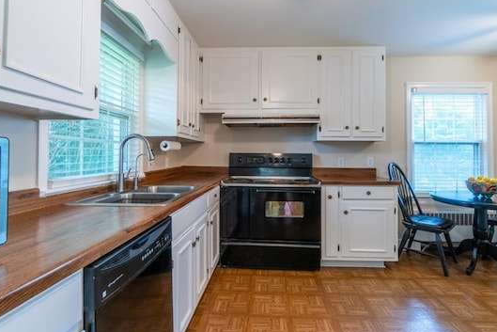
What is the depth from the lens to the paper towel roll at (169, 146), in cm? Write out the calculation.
Edge pixels: (159, 146), (181, 146)
Real span across the view ~ 17.9 cm
Span in the image = 181 - 159 = 22 px
Focal length ~ 270 px
Depth = focal length * real span / span in the image = 270 * 17.9 / 22 = 219.7 cm
